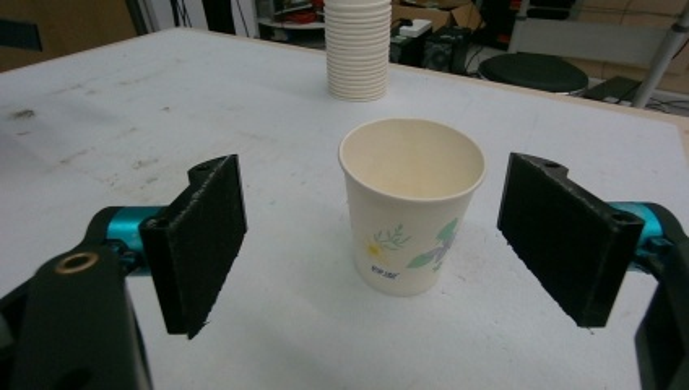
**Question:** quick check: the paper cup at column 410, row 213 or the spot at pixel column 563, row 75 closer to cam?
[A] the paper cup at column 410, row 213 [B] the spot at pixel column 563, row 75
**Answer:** A

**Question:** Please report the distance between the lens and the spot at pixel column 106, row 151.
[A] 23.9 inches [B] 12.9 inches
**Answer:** B

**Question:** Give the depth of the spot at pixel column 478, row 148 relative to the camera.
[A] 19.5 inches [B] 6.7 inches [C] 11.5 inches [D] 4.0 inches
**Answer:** B

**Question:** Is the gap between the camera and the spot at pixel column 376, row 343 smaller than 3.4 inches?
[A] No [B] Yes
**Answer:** A

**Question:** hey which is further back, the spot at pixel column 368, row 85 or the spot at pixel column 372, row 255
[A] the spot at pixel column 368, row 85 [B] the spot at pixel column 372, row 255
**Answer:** A

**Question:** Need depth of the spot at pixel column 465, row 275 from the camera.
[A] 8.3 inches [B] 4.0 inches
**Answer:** A

